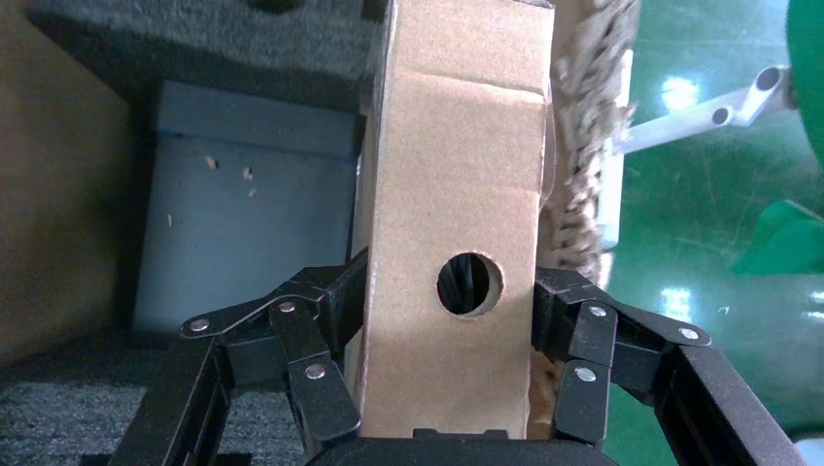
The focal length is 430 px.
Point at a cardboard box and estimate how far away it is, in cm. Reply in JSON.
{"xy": [462, 111], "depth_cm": 12.7}
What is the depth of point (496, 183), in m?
0.128
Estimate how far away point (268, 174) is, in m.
0.394
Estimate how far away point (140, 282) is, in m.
0.370
